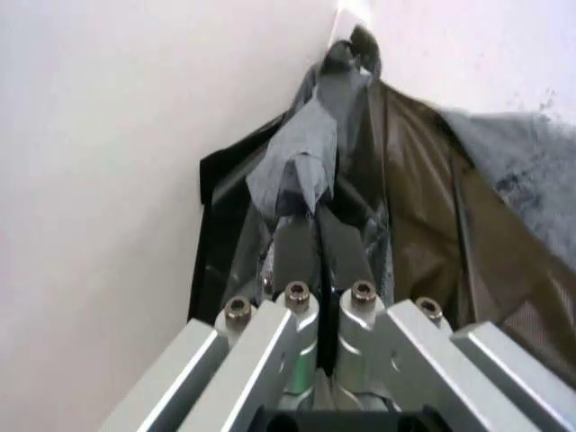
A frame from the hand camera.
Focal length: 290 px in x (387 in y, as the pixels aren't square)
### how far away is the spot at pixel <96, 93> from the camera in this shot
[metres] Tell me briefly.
The spot at pixel <96, 93> sits about 0.295 meters away.

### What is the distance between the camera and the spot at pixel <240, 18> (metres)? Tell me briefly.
Approximately 0.325 meters.

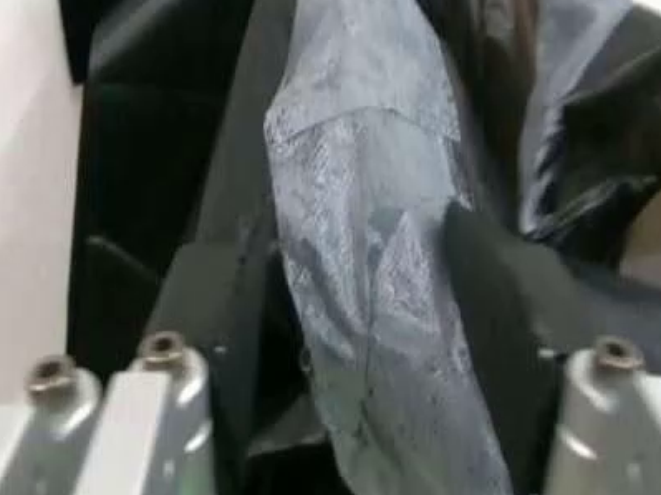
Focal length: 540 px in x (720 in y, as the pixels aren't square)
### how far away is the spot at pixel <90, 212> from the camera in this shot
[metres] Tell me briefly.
The spot at pixel <90, 212> sits about 0.267 meters away.

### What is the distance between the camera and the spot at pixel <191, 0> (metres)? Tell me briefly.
Approximately 0.255 meters.

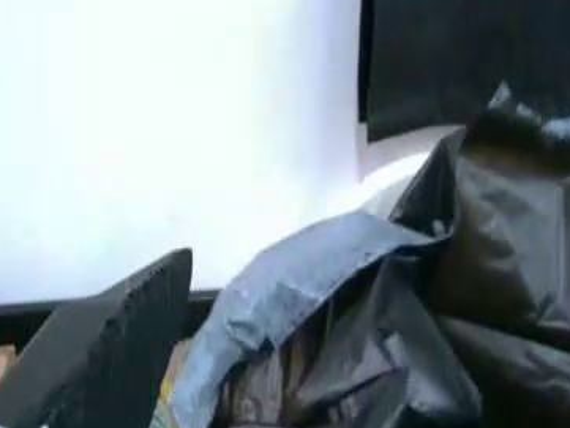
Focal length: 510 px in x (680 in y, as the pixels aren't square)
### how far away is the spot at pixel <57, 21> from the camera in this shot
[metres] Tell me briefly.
The spot at pixel <57, 21> sits about 0.465 meters away.

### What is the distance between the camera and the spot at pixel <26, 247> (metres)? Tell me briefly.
Approximately 0.551 meters.

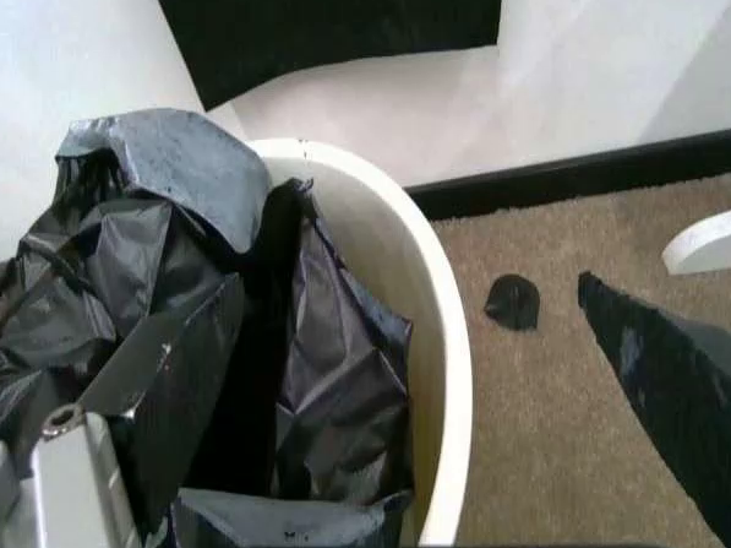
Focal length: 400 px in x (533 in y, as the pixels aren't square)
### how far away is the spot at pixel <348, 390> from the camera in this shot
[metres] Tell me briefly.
The spot at pixel <348, 390> sits about 0.172 meters away.

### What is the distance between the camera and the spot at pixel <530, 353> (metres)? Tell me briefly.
Approximately 0.455 meters.

